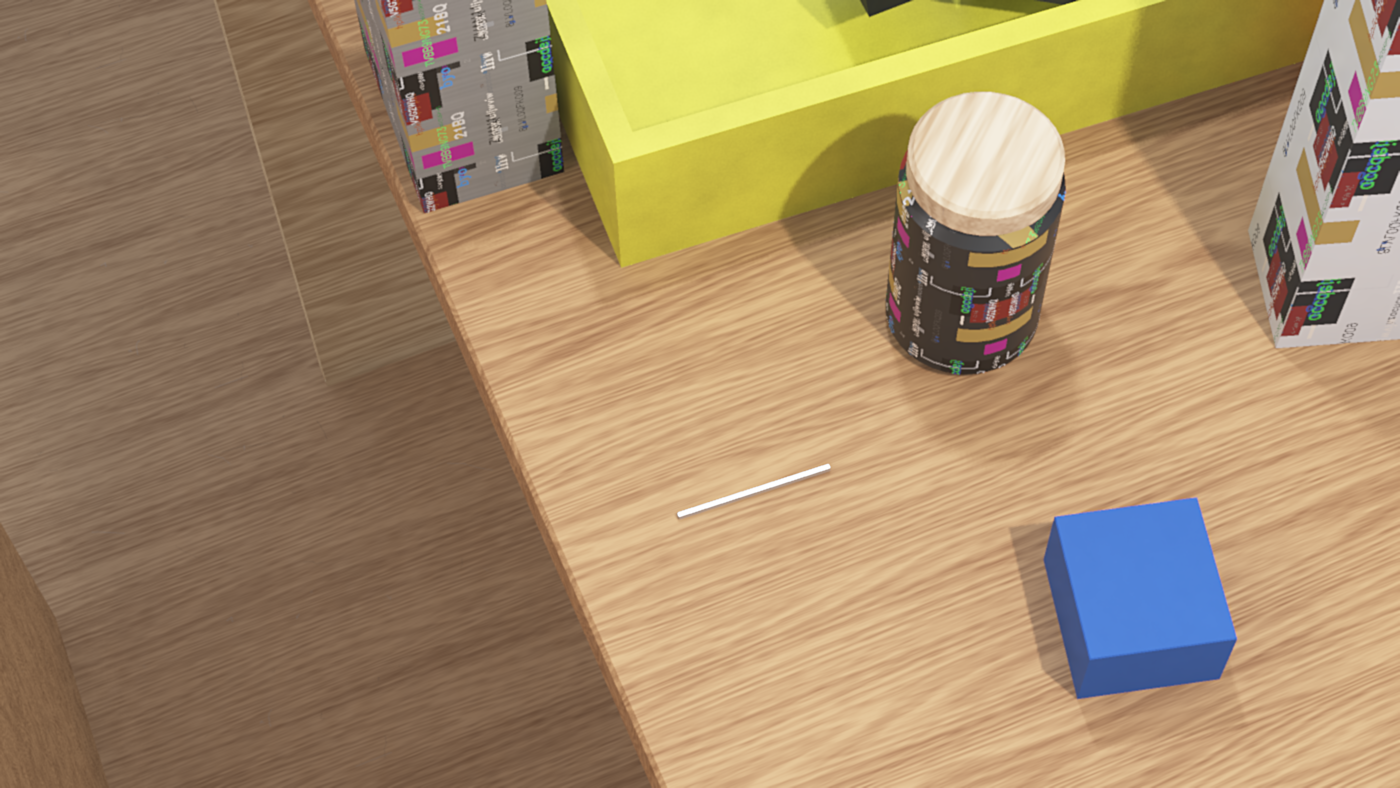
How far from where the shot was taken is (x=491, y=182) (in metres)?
1.02

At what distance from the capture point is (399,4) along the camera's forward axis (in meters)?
0.90

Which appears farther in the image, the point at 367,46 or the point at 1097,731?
the point at 367,46

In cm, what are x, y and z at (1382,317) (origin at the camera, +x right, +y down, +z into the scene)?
(27.7, -3.1, 96.8)

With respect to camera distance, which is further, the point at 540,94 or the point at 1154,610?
the point at 540,94

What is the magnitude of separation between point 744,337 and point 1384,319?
260 mm

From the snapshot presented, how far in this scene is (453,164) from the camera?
3.278 feet

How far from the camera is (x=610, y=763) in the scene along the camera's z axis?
190.1 cm

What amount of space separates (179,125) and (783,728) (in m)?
1.47

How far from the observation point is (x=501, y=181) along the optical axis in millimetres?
1021

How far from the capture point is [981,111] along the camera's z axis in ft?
2.96

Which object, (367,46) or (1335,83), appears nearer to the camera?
(1335,83)

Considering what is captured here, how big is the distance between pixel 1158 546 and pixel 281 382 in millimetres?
1304

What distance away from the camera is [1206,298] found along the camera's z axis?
1.00m

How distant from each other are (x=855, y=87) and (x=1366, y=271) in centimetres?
21.4

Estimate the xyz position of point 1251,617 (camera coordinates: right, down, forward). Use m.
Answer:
(0.213, 0.086, 0.922)

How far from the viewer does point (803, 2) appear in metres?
1.07
